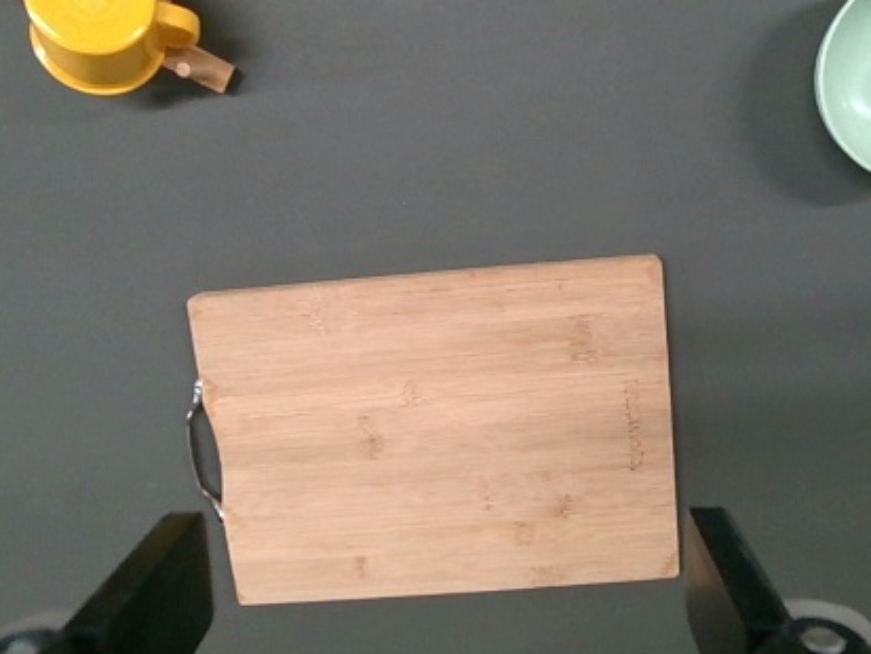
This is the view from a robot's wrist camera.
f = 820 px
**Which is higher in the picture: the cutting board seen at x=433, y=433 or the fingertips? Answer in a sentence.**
The cutting board seen at x=433, y=433 is higher in the picture.

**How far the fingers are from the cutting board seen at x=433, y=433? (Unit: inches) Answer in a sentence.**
From the end effector fingertips to the cutting board seen at x=433, y=433 it is 16.6 inches.

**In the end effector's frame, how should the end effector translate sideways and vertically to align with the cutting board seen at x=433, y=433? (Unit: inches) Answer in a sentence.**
The sideways and vertical offset from the gripper's axis to the cutting board seen at x=433, y=433 is 1.5 inches to the left and 4.0 inches down.

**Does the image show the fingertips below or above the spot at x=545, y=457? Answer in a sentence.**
The fingertips appear below the spot at x=545, y=457 in the image.

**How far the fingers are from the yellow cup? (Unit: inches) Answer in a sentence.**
From the end effector fingertips to the yellow cup it is 15.6 inches.

